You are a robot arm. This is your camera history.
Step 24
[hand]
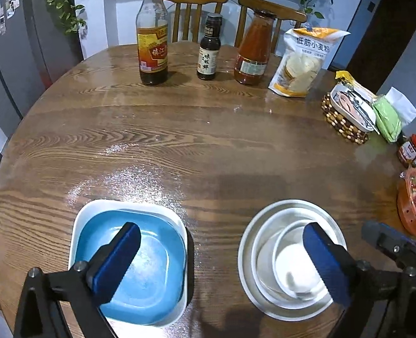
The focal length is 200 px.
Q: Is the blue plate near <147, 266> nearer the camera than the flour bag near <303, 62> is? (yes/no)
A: Yes.
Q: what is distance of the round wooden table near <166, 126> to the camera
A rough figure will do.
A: 0.33 meters.
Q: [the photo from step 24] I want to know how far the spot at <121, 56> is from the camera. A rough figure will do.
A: 0.46 meters.
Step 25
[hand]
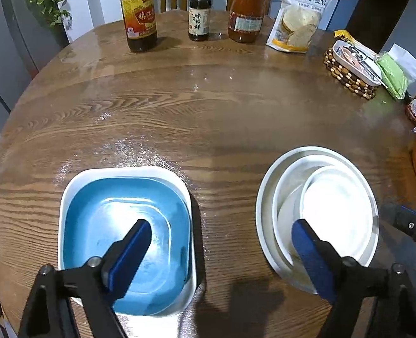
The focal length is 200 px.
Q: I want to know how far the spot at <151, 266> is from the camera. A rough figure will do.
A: 0.16 meters.
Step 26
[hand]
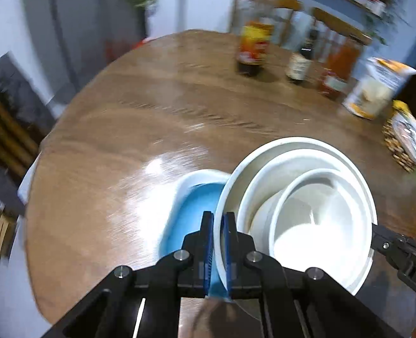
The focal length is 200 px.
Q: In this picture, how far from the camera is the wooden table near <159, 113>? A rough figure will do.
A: 0.32 meters.
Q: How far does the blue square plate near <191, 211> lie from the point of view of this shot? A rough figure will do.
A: 0.22 meters.
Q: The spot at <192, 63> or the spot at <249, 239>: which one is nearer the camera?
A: The spot at <249, 239>.
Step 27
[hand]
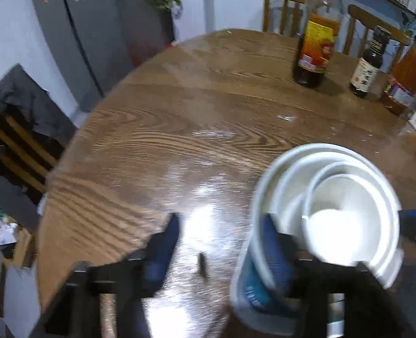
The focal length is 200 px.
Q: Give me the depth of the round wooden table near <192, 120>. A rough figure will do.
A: 0.26 meters.
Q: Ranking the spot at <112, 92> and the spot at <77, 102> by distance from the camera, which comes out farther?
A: The spot at <77, 102>.
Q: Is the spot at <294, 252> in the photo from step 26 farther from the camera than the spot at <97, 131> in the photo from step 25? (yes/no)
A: No.
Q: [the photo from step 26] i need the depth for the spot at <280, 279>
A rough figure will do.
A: 0.06 meters.
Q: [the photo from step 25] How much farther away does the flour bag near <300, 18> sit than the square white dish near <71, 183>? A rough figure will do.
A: 0.10 meters.
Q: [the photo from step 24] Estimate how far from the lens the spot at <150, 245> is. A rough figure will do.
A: 0.21 meters.
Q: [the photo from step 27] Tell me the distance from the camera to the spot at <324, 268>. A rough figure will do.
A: 0.07 meters.
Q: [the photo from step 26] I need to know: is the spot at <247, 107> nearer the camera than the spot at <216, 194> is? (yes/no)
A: No.
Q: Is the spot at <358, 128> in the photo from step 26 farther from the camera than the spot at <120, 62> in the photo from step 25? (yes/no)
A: Yes.
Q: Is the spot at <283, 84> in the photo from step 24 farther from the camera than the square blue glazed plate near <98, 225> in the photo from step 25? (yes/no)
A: Yes.
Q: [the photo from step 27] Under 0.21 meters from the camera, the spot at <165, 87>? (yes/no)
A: No.
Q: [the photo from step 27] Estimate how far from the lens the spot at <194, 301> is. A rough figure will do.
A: 0.15 meters.
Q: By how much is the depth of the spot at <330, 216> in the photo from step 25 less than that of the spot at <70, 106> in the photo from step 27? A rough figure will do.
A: 1.27 meters.
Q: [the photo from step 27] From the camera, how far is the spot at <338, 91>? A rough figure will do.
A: 0.29 meters.
